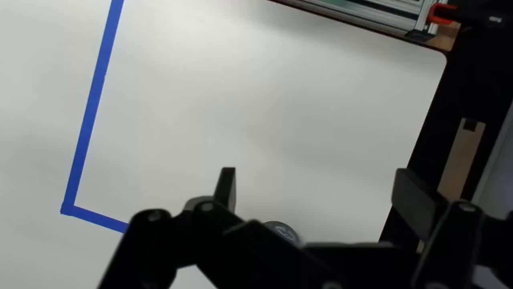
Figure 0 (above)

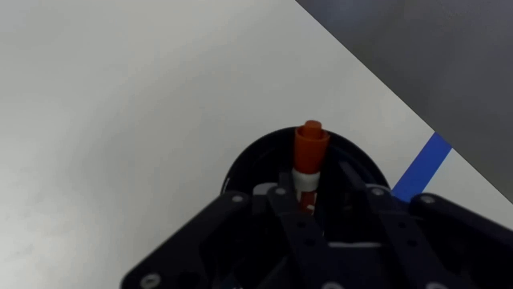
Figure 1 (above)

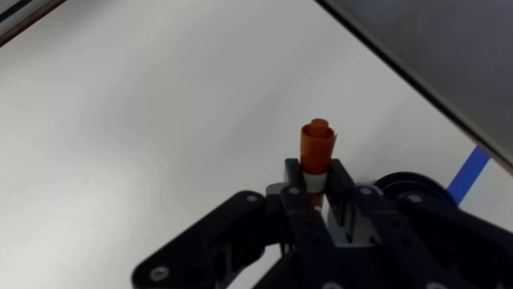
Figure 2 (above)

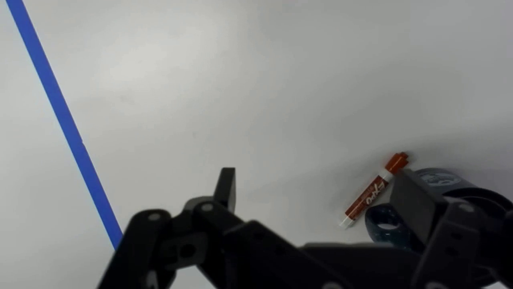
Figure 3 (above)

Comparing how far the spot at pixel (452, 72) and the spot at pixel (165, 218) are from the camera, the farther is the spot at pixel (452, 72).
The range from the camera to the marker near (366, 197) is 0.37 meters.
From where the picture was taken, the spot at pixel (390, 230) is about 0.33 meters away.
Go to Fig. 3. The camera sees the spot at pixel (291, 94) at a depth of 0.37 meters.
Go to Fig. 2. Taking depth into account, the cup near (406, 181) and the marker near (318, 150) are 0.15 meters apart.
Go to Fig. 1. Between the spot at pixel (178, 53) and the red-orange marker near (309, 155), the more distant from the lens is the spot at pixel (178, 53).
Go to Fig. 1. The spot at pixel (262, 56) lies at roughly 0.29 meters from the camera.
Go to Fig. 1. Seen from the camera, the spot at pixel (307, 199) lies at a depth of 0.17 meters.
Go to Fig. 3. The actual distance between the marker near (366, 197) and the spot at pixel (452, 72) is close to 0.18 meters.
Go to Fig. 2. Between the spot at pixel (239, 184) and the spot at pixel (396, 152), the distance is 0.20 meters.
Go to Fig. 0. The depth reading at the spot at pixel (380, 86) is 0.54 meters.
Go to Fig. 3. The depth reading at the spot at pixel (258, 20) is 0.36 meters.
